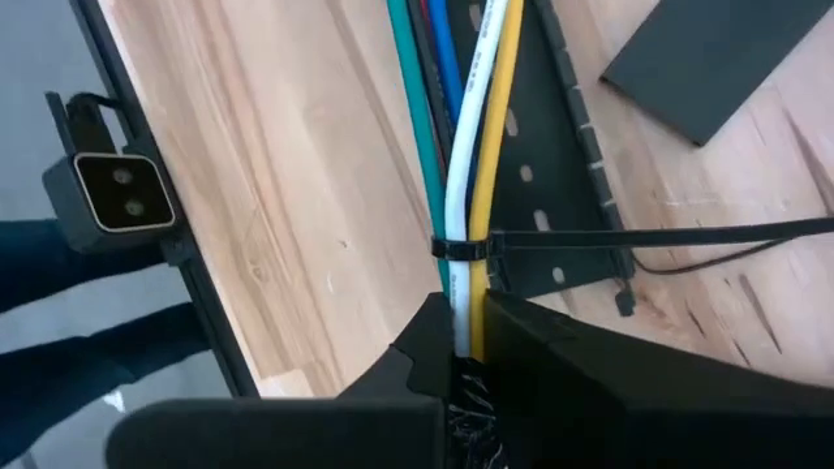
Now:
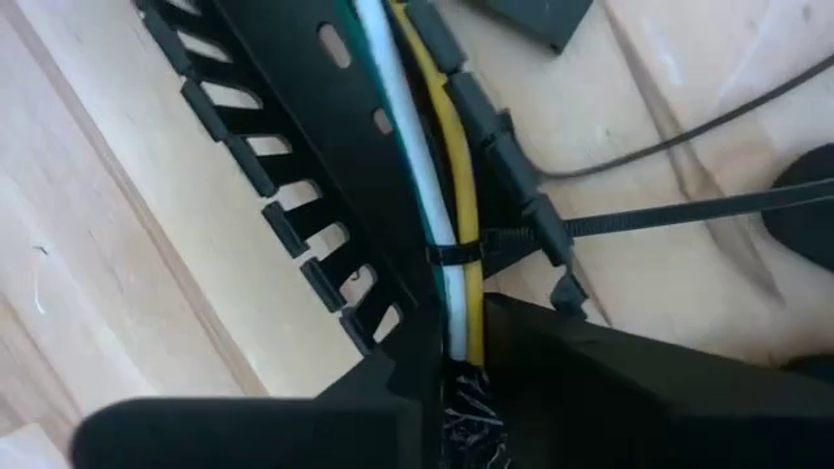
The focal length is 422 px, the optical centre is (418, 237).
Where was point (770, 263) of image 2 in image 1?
out of view
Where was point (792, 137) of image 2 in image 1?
out of view
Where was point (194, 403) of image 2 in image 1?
on the gripper
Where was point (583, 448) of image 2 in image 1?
on the gripper
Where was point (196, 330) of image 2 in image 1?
hidden
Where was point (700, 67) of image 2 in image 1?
out of view
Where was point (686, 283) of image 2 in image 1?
out of view
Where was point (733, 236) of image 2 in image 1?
out of view
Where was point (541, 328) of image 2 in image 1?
on the gripper
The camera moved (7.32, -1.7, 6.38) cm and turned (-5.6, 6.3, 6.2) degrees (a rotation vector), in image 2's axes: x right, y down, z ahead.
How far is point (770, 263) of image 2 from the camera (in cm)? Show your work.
In image 1: out of view, so can't triangulate
Depth by eye: about 11.4 cm
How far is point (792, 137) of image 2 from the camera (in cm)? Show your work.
In image 1: out of view, so can't triangulate
Depth by eye: about 10.7 cm
